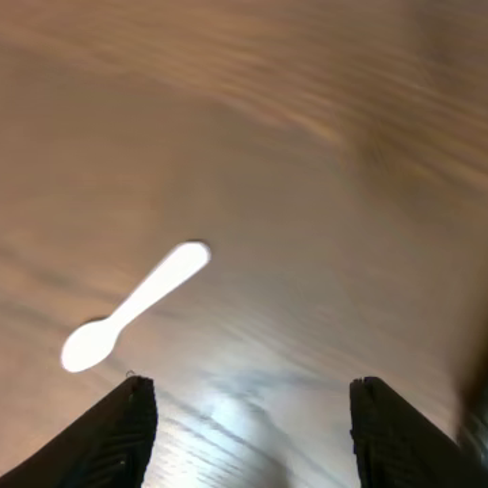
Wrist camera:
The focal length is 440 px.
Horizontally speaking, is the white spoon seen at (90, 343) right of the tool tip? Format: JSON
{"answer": false}
